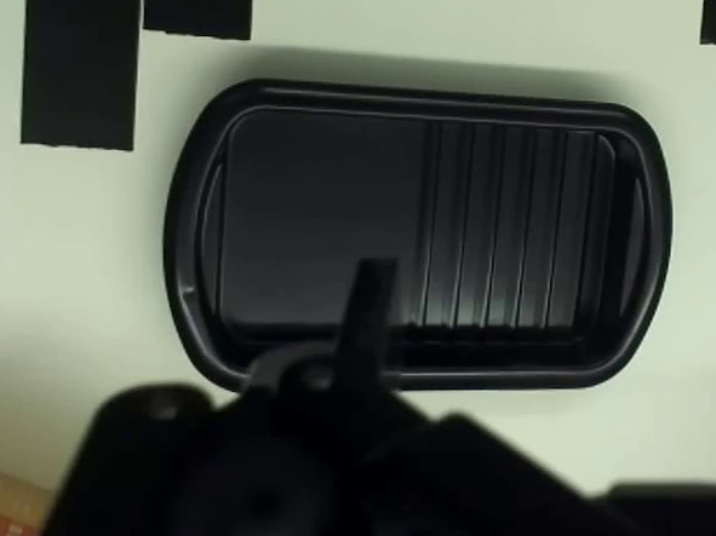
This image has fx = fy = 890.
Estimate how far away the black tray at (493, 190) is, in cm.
45.1
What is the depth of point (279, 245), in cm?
44.8
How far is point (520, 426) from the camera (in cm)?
50.4
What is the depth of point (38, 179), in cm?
41.9
